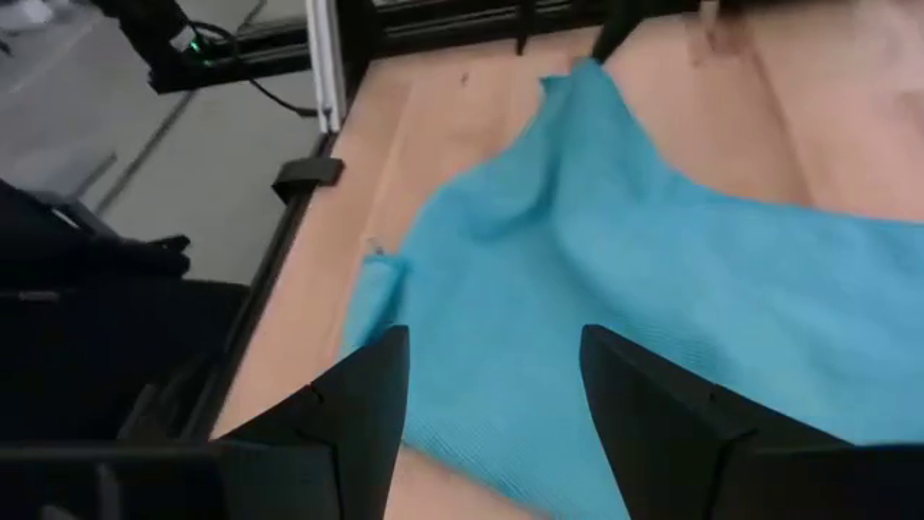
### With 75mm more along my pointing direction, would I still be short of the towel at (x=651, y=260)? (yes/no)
Yes.

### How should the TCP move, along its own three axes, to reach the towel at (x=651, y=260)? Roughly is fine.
Right 90mm, down 30mm, forward 134mm.

